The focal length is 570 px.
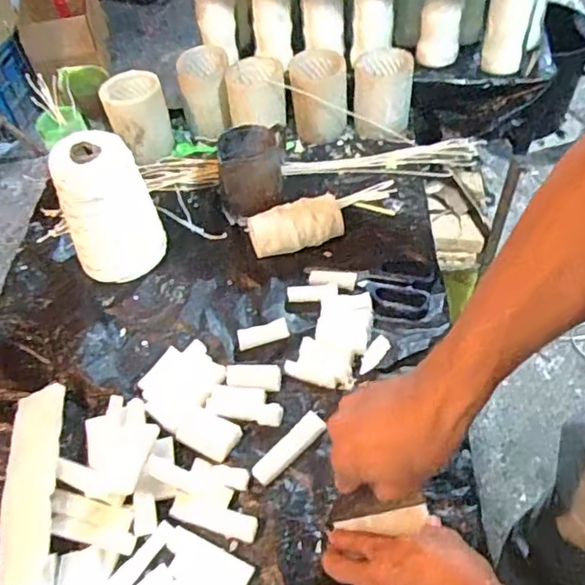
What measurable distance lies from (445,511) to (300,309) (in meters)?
0.300

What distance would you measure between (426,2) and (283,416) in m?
0.708

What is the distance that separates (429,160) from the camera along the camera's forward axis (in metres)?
0.883

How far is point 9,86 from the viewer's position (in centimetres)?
242.8

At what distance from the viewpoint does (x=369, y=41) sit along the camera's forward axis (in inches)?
35.25

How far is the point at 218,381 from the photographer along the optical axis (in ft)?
2.208

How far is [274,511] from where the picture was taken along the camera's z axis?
1.916 ft

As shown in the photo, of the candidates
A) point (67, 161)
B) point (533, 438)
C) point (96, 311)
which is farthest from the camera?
point (533, 438)

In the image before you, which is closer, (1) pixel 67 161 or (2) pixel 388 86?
(1) pixel 67 161

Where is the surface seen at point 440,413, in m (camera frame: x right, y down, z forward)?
(0.106, 0.086, 0.406)

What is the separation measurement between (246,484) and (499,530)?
868 mm

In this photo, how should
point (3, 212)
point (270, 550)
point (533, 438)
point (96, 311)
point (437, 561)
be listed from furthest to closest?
point (3, 212) → point (533, 438) → point (96, 311) → point (270, 550) → point (437, 561)

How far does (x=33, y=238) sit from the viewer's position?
0.855 meters

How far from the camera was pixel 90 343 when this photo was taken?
0.713 m

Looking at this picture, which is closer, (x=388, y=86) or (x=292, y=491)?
(x=292, y=491)

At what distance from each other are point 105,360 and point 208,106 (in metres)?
0.463

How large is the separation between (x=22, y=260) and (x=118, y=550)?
1.507 ft

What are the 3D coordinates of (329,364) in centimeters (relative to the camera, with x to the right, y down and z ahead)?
(4.3, 8.5, 67.4)

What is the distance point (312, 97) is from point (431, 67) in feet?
0.752

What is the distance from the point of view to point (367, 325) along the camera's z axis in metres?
0.706

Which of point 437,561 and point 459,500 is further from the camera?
point 459,500

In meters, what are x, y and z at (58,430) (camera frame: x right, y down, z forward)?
(-0.264, 0.156, 0.642)

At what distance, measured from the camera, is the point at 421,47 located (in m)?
0.932
